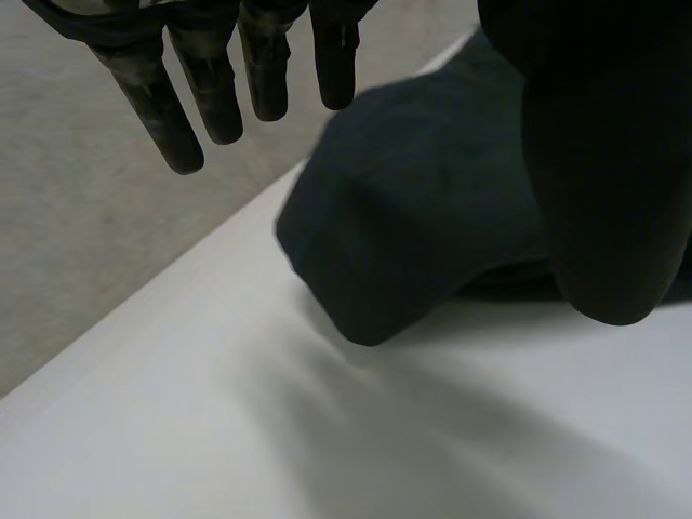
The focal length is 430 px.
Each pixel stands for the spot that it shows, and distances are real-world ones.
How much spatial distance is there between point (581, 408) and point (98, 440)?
0.358 m

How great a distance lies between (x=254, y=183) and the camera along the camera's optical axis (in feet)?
2.199

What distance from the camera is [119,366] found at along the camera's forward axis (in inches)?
16.90

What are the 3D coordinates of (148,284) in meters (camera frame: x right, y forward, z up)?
(-0.280, 0.598, -0.031)

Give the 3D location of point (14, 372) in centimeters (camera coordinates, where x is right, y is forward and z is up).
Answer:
(-43.3, 54.8, -14.3)

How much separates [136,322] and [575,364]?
18.05 inches

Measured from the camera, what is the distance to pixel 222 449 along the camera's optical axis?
0.281 m

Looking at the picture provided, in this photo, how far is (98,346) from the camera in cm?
50.5

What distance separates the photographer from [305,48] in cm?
67.4

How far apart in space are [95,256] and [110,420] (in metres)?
0.290

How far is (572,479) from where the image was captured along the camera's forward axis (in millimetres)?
193

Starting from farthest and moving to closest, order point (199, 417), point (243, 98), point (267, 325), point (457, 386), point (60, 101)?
point (243, 98) > point (60, 101) > point (267, 325) > point (199, 417) > point (457, 386)

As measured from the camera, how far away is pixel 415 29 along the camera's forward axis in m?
0.775

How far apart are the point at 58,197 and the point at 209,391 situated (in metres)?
0.381

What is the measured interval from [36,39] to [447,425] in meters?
0.617

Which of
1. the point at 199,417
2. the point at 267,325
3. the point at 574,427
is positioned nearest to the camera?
the point at 574,427

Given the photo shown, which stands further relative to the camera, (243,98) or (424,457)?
(243,98)

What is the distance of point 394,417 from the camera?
0.822ft

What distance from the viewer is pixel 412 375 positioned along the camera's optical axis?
0.270 meters

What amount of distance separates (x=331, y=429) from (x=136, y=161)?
0.488 meters

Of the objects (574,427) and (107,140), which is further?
(107,140)

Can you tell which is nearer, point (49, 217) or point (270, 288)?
point (270, 288)

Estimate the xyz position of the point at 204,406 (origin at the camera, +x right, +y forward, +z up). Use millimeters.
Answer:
(-109, 323, -109)
